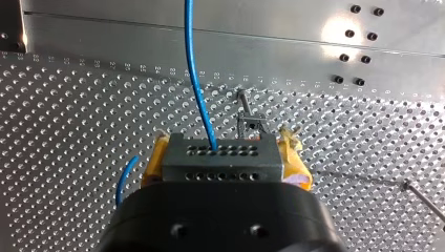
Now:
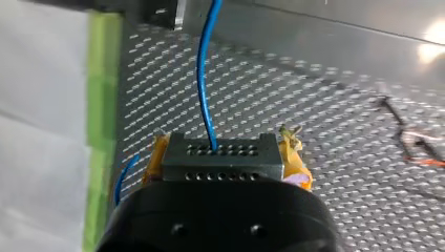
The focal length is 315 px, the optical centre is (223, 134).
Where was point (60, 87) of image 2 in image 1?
out of view
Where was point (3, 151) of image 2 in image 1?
out of view
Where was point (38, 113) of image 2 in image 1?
out of view
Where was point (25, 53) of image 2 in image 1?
out of view
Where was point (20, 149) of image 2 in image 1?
out of view
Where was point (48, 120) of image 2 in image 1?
out of view
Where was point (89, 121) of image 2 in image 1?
out of view
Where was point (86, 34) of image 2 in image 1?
out of view
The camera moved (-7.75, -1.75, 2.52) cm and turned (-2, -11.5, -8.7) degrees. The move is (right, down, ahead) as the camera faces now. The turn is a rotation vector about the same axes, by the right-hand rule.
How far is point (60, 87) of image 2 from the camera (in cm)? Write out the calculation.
Same point in image 1: out of view, so can't triangulate
Depth by eye ≈ 54.6 cm
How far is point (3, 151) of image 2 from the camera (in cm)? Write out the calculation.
Same point in image 1: out of view, so can't triangulate
Depth by eye ≈ 63.5 cm
